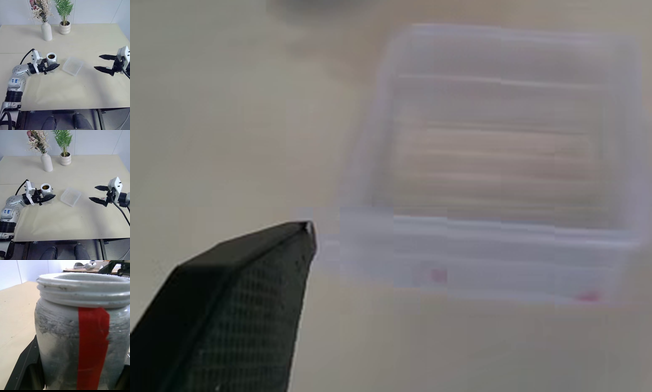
Question: What's the length of the vector from the box at [496, 155] to the spot at [409, 194] (centimetres)?
Answer: About 4 cm apart.

Question: Compute the depth of the spot at [574, 115] in camera coordinates. I need it in centimetres.
Answer: Depth: 28 cm.

Question: What's the spatial distance between the spot at [574, 115] and the spot at [577, 288] (centimetres)?
Answer: Somewhere around 9 cm.

Question: Please compare the spot at [313, 58] and the box at [496, 155] and say which is nearer to the camera.
Answer: I'd say the box at [496, 155].

Question: is the spot at [577, 288] nearer to camera compared to the spot at [409, 194]
Answer yes or no.
Answer: yes

Question: Which is nearer in depth, the spot at [159, 325] or the spot at [293, 58]?
Answer: It's the spot at [159, 325].

